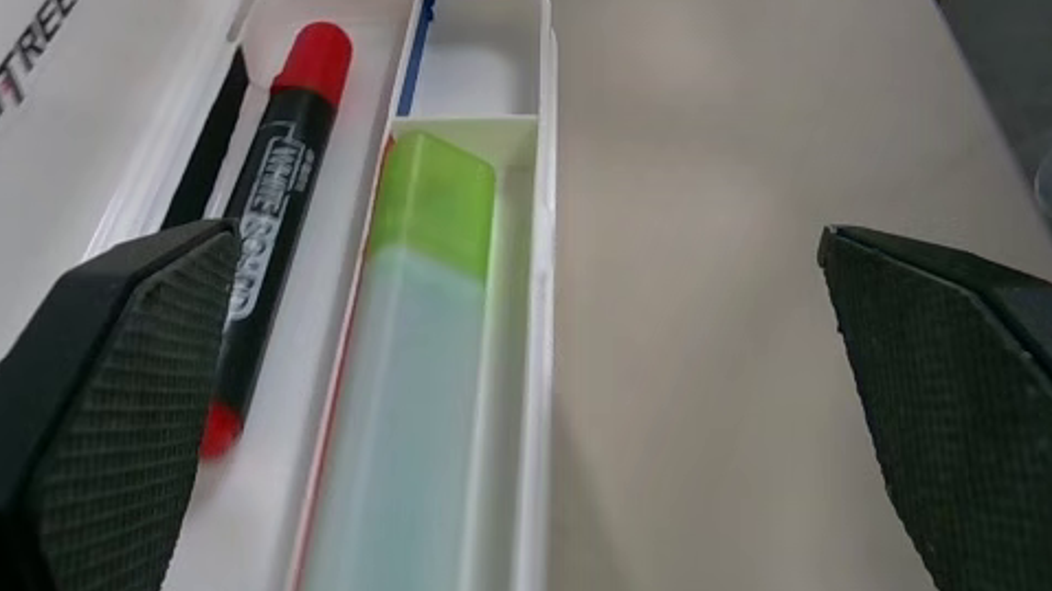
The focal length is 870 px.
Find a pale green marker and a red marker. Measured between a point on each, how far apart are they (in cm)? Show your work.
Pale green marker: pixel (381, 572), depth ≈ 14.8 cm
Red marker: pixel (273, 187), depth ≈ 20.4 cm
Offset across the image ≈ 7.3 cm
Depth offset = 20.4 - 14.8 = 5.6 cm
Distance = √(offset across the image² + depth offset²) = √(7.3² + 5.6²) = 9.2 cm
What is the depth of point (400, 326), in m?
0.175
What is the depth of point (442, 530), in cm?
15.7
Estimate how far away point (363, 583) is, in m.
0.146
